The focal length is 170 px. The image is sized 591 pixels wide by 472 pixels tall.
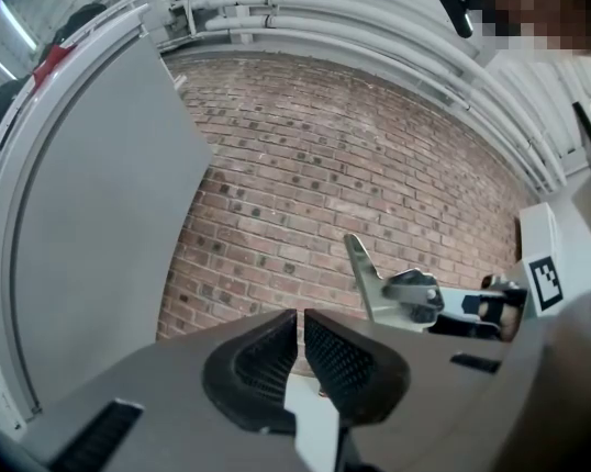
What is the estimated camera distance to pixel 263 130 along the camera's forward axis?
0.689 m

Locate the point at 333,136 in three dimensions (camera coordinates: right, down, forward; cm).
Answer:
(18.2, -47.4, 70.0)

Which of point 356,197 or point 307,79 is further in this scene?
point 307,79

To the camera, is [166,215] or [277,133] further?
[277,133]

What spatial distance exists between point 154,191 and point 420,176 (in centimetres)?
109.8

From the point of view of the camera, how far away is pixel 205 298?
582 millimetres

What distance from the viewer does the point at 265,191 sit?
649 mm

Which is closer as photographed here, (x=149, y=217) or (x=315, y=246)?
(x=149, y=217)

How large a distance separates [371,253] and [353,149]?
480mm

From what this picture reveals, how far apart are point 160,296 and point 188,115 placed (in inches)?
24.55

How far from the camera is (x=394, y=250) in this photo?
638 mm

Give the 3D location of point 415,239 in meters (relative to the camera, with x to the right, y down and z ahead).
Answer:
(0.539, 0.024, 0.648)

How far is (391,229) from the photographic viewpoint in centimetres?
64.9

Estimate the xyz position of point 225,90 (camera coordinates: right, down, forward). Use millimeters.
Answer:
(-416, -853, 725)

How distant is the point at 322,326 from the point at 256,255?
55.2 cm

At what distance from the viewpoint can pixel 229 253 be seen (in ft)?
2.002

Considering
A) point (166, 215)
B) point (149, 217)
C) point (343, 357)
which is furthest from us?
point (166, 215)

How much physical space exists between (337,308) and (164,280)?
65.0 centimetres

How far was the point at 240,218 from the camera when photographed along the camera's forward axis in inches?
24.78

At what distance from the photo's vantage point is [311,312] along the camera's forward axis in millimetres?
102

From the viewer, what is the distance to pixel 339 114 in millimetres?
724

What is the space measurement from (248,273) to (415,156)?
1002 mm

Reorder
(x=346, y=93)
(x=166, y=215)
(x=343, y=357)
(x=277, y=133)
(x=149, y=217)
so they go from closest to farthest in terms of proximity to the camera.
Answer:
(x=343, y=357) < (x=149, y=217) < (x=166, y=215) < (x=277, y=133) < (x=346, y=93)
